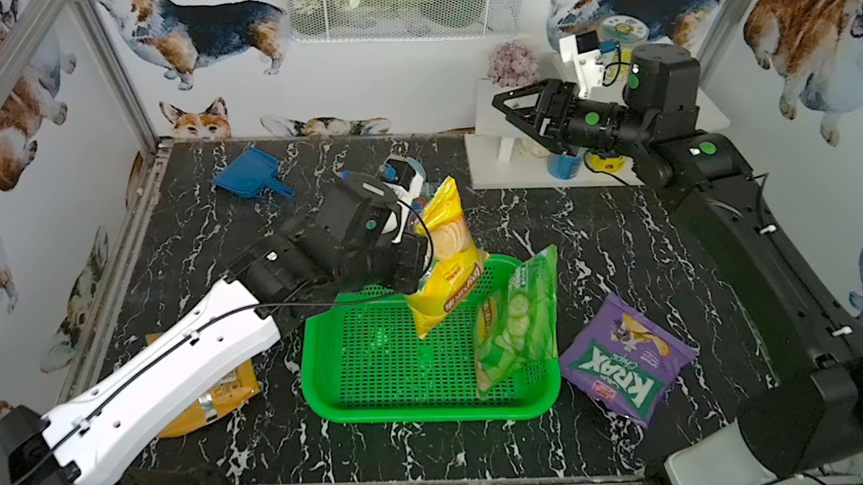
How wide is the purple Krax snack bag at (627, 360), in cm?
15.4
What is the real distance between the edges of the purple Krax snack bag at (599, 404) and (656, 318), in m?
0.191
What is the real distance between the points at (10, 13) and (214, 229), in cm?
49.0
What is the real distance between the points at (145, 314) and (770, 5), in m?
1.232
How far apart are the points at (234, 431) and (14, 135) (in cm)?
55.6
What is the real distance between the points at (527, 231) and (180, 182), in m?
0.733
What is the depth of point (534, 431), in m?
0.835
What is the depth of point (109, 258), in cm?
110.2
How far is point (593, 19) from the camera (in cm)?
106.5
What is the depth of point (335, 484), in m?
0.796
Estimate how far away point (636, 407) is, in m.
0.820
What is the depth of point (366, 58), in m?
1.122
